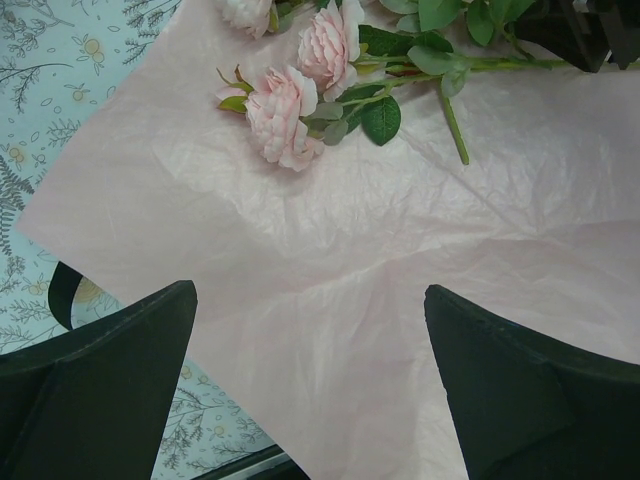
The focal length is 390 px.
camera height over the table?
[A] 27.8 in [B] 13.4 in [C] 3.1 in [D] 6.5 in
[B]

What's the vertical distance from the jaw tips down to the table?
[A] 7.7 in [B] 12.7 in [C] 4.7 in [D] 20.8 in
[A]

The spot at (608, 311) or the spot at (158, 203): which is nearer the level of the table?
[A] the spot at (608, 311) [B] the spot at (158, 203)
[B]

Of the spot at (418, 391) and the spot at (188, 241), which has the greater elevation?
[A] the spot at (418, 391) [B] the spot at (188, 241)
[A]

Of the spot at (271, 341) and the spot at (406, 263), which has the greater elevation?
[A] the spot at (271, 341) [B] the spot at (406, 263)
[A]

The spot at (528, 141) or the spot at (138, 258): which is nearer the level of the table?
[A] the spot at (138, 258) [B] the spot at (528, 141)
[B]

